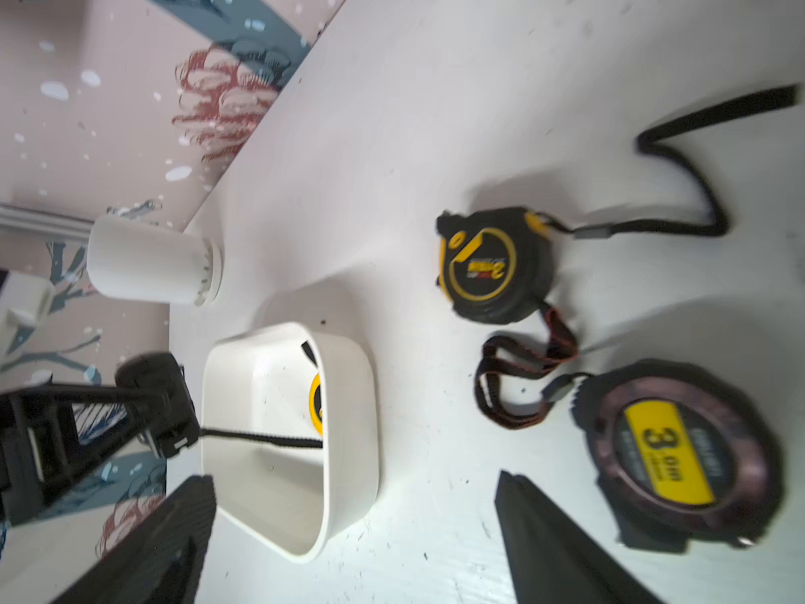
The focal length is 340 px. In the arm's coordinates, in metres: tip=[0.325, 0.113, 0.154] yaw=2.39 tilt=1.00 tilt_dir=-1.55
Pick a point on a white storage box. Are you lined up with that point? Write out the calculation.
White storage box: at (293, 496)
Spot straight below the gripper: (544, 431)
Gap right in the picture ≈ -0.244 m
Gap up in the picture ≈ -0.090 m
Picture right, in the arm's axes = (cos(yaw), sin(yaw)) = (cos(2.39), sin(2.39)) = (-0.731, 0.683)
Picture up, in the arm's axes = (-sin(yaw), cos(yaw)) = (-0.683, -0.731)
Move = gap right × picture right + gap up × picture up = -0.244 × (-0.731, 0.683) + (-0.090) × (-0.683, -0.731) = (0.240, -0.101) m
Goal = tip + move = (0.325, 0.113) + (0.240, -0.101) = (0.565, 0.012) m
Length of the move = √(0.240² + (-0.101)²) = 0.260 m
Lined up (within 0.02 m)? 0.260 ≥ 0.02, so no
